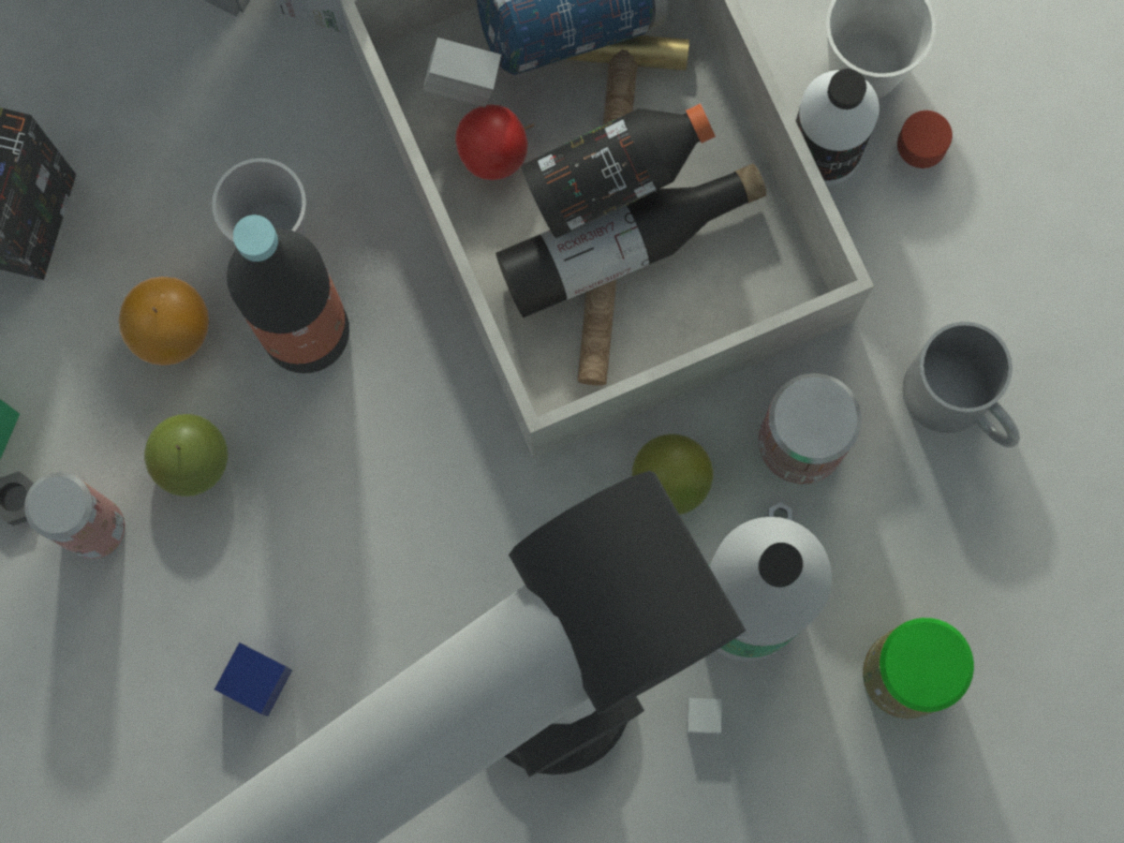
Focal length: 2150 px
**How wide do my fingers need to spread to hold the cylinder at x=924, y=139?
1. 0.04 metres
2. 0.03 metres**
1

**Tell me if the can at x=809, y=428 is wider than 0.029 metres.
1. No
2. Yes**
2

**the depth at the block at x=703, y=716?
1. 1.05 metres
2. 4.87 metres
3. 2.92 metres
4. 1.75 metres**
4

